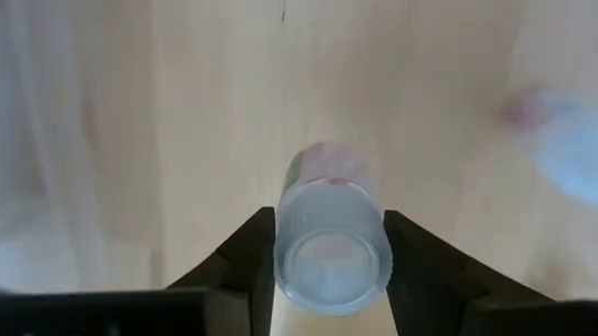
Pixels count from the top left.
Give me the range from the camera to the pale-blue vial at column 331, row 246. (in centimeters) Close to 9 cm.
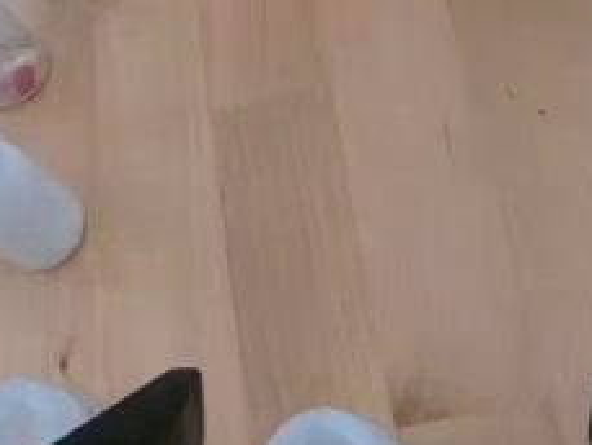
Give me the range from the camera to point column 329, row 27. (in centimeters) Close to 32 cm.
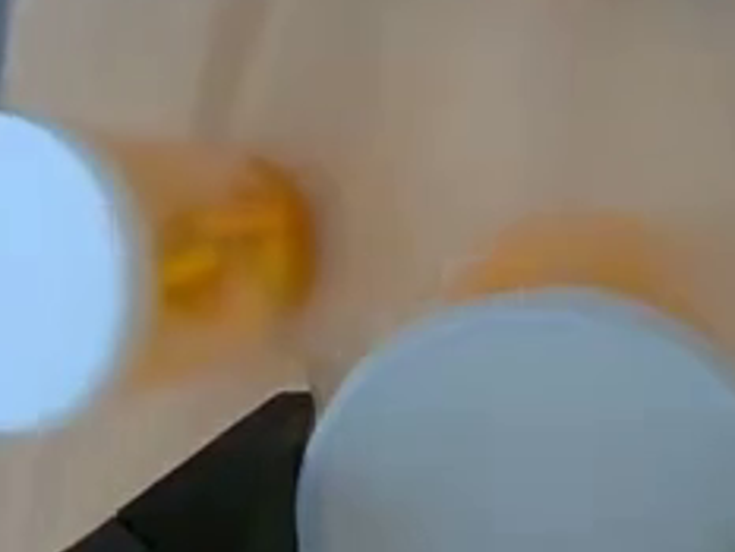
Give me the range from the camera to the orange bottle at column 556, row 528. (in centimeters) Close to 8 cm.
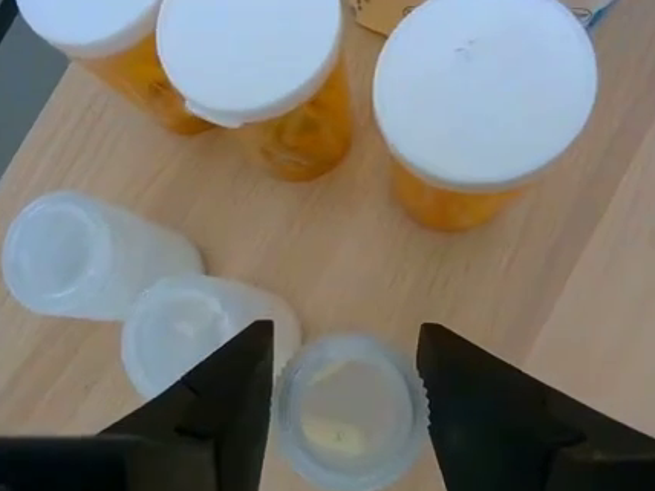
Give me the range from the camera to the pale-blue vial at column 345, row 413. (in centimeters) Close to 10 cm.
